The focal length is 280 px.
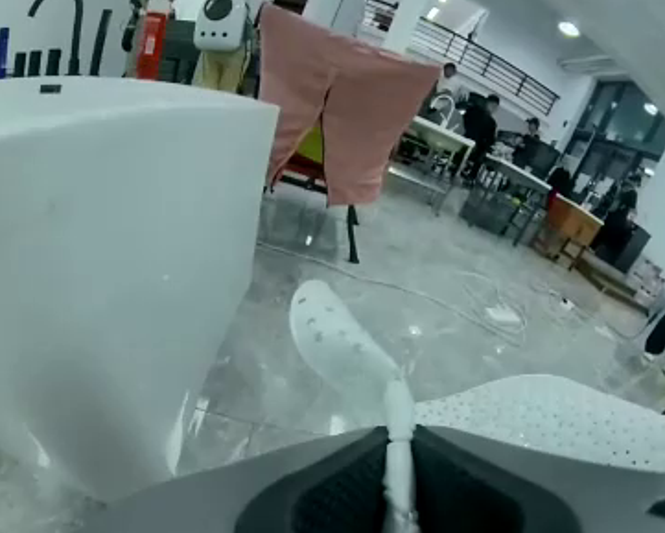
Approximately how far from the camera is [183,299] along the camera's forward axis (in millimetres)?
447

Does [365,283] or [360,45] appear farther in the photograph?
[365,283]

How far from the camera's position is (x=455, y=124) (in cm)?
257.4

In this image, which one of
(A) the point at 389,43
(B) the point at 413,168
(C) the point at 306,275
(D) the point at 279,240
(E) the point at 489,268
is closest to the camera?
(C) the point at 306,275

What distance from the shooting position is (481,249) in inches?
83.65

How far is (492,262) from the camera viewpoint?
6.337ft

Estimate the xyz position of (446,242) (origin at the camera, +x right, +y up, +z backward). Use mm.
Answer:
(854, 196, -1984)

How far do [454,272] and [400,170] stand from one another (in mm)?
1526

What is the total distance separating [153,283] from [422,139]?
2904 millimetres

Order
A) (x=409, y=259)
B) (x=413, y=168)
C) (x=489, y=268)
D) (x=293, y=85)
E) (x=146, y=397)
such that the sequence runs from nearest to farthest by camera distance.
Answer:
(x=146, y=397) < (x=293, y=85) < (x=409, y=259) < (x=489, y=268) < (x=413, y=168)

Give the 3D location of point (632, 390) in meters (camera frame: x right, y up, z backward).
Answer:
(1.678, -0.687, -0.908)

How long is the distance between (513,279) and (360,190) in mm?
1439

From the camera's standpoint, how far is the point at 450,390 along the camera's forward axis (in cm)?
74.8

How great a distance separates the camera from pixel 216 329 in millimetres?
669

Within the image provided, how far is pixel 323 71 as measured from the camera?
794 millimetres

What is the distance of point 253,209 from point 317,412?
560 millimetres

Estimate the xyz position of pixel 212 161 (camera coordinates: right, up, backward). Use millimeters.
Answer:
(-190, 164, -428)

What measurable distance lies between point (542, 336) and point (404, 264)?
0.854 meters

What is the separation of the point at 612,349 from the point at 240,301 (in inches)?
89.44

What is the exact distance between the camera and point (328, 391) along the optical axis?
674mm

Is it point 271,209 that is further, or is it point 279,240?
point 271,209

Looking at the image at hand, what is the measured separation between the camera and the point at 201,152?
14.94 inches

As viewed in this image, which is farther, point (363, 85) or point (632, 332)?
point (632, 332)
